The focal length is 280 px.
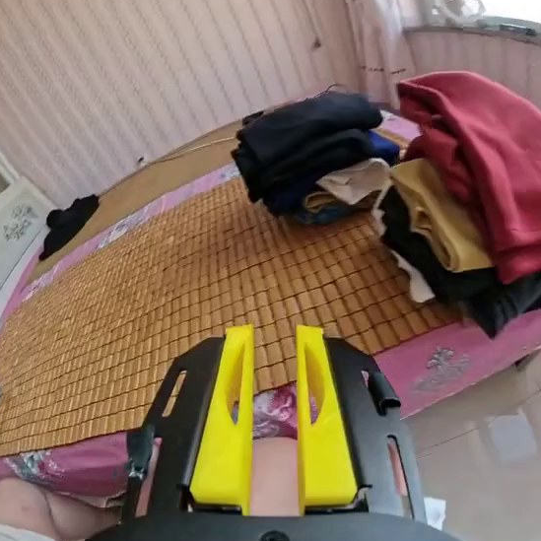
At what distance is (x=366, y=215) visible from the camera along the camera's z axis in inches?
21.52

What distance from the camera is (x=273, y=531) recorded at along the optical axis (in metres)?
0.037

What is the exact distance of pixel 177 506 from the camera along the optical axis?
0.045m

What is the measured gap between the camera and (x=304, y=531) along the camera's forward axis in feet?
0.118

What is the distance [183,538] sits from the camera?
0.113 ft

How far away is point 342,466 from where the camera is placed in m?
0.055

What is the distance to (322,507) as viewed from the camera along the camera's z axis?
0.047 meters

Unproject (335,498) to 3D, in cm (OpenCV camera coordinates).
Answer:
(1.5, 5.1, 4.8)

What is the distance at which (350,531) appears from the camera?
3.5cm

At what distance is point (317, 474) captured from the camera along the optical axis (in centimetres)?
5.3
